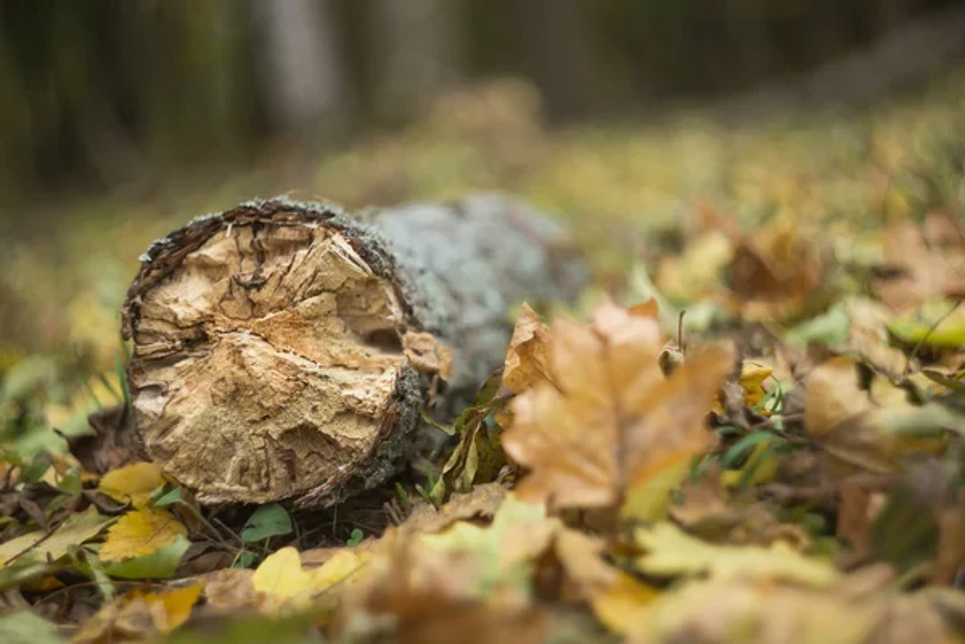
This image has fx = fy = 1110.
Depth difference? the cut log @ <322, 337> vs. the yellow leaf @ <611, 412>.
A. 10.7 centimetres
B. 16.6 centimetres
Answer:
A. 10.7 centimetres
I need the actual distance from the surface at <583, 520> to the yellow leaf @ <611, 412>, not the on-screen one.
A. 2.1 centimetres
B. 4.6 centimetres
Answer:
B. 4.6 centimetres
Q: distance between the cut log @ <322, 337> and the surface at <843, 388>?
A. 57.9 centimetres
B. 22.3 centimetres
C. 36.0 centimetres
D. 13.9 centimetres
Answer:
B. 22.3 centimetres
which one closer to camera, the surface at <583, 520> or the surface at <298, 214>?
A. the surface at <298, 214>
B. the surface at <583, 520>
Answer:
B. the surface at <583, 520>
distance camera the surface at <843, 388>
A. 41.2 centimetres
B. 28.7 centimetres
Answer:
A. 41.2 centimetres
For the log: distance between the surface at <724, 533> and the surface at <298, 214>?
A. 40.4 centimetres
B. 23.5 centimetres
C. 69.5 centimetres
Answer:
B. 23.5 centimetres
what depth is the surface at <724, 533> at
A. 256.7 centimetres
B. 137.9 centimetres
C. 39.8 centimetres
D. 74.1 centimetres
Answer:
C. 39.8 centimetres
